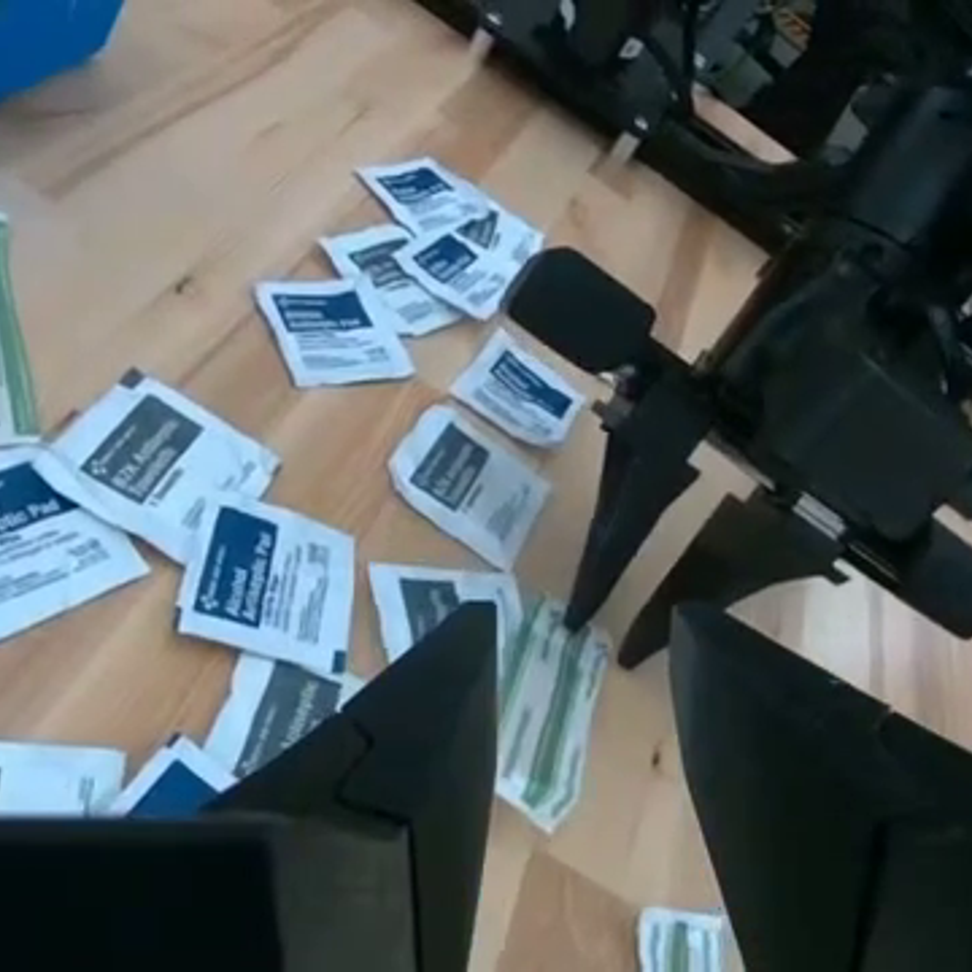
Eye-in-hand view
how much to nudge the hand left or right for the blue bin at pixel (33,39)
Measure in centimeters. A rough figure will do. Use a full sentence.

To line the gripper up with the blue bin at pixel (33,39), it needs to move 18cm to the left.

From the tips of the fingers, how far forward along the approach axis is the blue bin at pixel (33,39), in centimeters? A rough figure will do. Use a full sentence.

Along where the gripper points, the separation between its tips and the blue bin at pixel (33,39) is 24cm.

